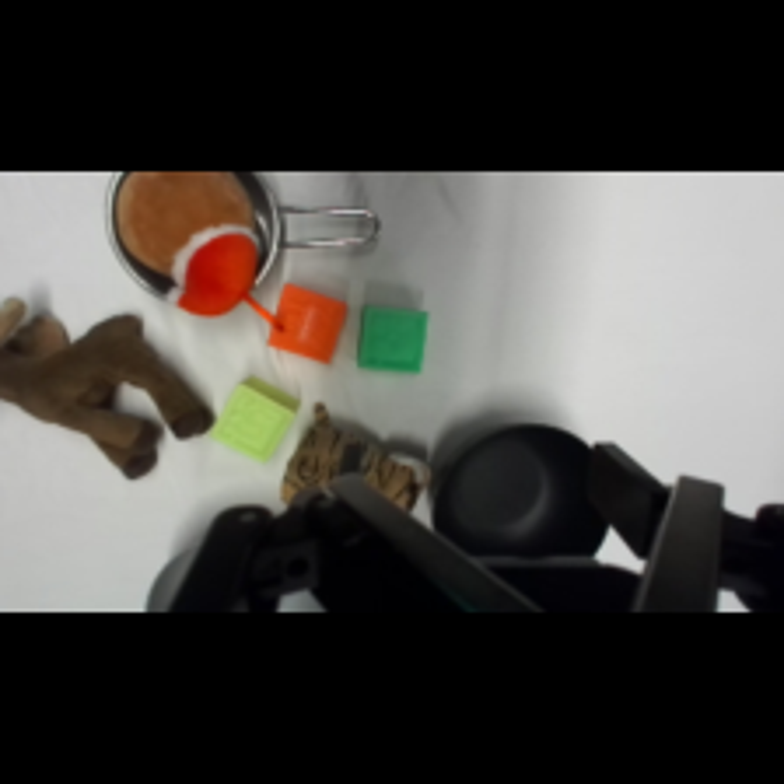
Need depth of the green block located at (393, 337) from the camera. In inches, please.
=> 15.0in
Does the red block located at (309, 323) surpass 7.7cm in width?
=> no
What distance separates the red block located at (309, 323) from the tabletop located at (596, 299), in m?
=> 0.289m
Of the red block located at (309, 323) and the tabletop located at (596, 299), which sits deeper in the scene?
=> the tabletop
